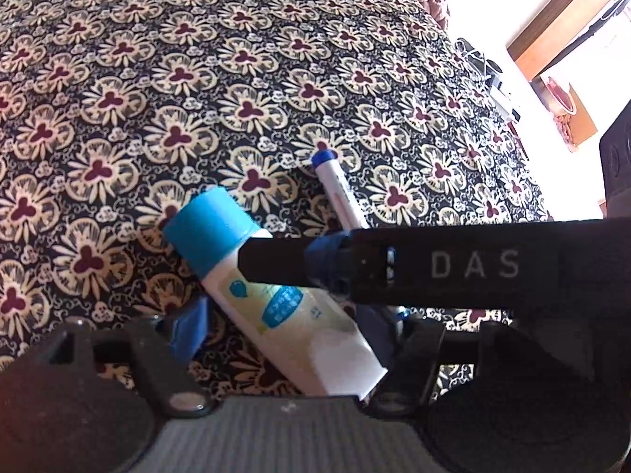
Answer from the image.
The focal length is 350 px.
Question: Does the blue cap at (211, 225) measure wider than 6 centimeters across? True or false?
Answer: False

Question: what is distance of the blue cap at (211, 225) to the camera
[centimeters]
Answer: About 14.6 centimeters

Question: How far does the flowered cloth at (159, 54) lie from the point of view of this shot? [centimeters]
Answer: About 20.7 centimeters

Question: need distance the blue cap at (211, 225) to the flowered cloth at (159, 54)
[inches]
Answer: About 5.5 inches

